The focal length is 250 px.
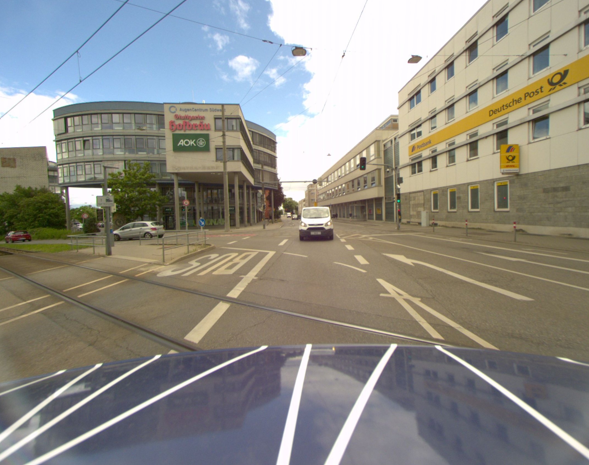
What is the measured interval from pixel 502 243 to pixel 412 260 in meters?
6.74

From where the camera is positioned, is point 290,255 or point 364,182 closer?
point 290,255

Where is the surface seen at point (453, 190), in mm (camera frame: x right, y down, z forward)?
(12913, -3403, 19395)

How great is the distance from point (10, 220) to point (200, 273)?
59.6 metres

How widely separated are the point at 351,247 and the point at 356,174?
1373 inches

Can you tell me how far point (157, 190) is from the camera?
37322 mm

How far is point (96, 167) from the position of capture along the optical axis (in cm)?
3679

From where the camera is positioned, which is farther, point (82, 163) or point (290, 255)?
point (82, 163)

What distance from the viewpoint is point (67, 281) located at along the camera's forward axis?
791 centimetres

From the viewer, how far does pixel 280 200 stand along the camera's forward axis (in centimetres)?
6014

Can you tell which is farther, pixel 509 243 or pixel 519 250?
pixel 509 243

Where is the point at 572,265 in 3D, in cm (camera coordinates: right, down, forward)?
(798, 96, 678)

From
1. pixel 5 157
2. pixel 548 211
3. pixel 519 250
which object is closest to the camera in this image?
pixel 519 250

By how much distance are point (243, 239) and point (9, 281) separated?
38.1 ft

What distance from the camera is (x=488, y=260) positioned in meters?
7.94

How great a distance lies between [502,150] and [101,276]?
64.0 feet

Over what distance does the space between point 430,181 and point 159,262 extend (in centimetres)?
2220

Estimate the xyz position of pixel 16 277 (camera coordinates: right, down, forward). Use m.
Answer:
(-9.17, 1.45, 9.03)

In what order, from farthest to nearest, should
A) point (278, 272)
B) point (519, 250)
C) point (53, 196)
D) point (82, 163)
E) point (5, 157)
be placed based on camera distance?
point (5, 157) → point (53, 196) → point (82, 163) → point (519, 250) → point (278, 272)

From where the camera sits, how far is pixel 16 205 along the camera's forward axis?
149 feet

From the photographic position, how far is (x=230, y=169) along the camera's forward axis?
29219 millimetres

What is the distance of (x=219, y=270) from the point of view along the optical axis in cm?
819

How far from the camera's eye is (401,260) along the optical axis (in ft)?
26.9
